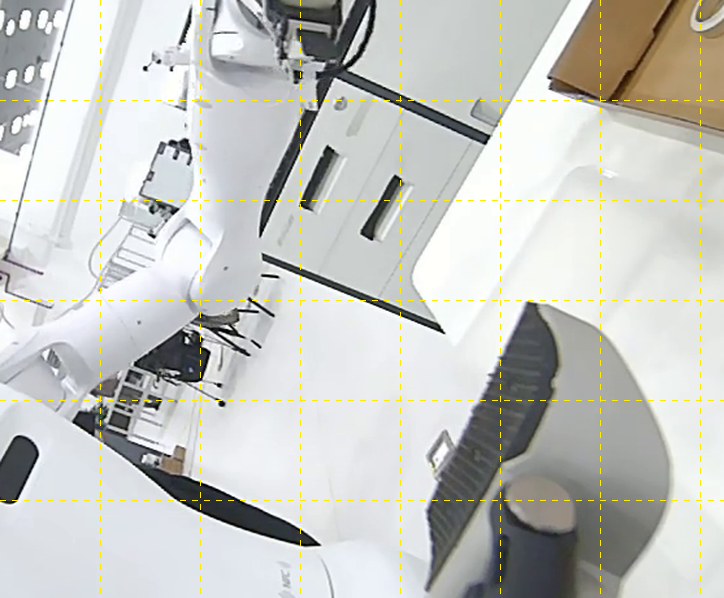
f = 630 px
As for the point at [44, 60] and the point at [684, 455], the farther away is the point at [44, 60].
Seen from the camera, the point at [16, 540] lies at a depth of 35.1 cm.
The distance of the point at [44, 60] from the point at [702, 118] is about 656.8 cm.
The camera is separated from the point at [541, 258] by 53.3 cm.
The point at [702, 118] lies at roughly 56.7 cm from the camera.
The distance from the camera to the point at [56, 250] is 611.7 cm.
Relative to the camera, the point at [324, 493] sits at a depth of 305.4 cm.
